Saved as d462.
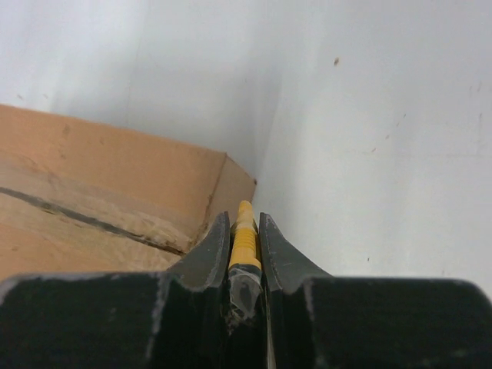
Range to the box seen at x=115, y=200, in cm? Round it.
About 24 cm.
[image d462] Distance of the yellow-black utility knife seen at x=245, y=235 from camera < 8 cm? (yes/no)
No.
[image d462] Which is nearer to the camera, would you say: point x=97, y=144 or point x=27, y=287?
Point x=27, y=287.
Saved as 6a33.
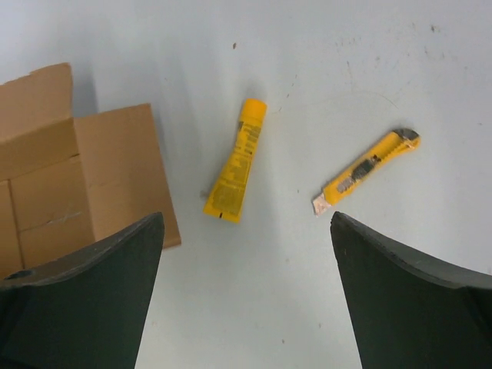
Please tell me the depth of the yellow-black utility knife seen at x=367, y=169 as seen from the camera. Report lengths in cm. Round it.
About 35 cm.
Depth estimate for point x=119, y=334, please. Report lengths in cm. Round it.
About 10 cm.
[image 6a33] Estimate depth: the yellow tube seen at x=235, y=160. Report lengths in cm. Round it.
About 36 cm.
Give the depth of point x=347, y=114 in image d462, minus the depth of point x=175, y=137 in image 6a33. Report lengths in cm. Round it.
-9 cm.
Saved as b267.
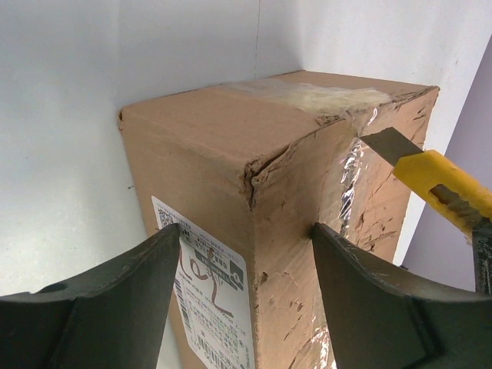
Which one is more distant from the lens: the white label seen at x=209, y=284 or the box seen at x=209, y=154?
The white label.
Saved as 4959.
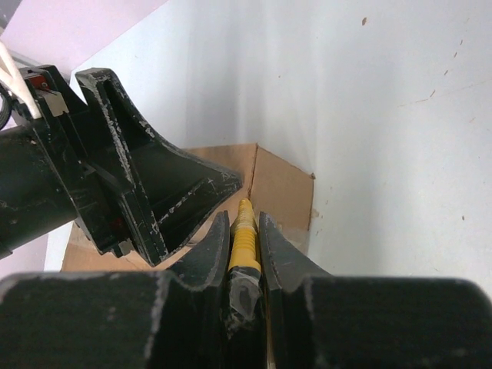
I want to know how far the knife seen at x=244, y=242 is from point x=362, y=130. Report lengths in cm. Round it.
About 21 cm.
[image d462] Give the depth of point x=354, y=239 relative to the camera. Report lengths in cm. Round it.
About 29 cm.
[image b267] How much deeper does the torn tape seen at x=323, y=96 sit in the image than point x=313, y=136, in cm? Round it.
About 5 cm.
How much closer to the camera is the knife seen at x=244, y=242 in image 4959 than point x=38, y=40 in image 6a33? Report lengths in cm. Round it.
34 cm.
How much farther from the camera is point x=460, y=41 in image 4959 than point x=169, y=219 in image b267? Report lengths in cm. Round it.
8 cm.
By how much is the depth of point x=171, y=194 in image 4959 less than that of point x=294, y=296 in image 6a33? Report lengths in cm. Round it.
19 cm.
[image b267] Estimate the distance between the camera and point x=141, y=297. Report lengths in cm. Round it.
About 10 cm.
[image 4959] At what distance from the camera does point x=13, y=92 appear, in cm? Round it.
About 13 cm.
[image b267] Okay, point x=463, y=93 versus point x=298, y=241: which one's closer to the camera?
Point x=298, y=241.
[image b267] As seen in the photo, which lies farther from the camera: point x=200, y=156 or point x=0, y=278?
Point x=0, y=278.
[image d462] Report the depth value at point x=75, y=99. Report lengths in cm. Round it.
About 41 cm.
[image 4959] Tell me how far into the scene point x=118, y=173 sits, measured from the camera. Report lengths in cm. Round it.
About 14 cm.
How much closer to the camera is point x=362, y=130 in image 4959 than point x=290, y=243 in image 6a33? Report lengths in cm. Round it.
9 cm.
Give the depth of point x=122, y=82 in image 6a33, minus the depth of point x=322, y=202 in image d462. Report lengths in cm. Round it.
12 cm.
